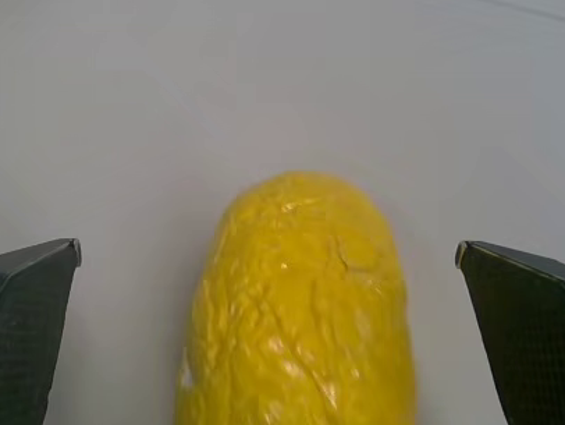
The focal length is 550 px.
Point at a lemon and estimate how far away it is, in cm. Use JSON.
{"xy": [298, 353], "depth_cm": 8.8}
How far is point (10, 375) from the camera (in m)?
0.07
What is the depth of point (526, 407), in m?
0.08
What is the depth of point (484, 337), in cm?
8.9
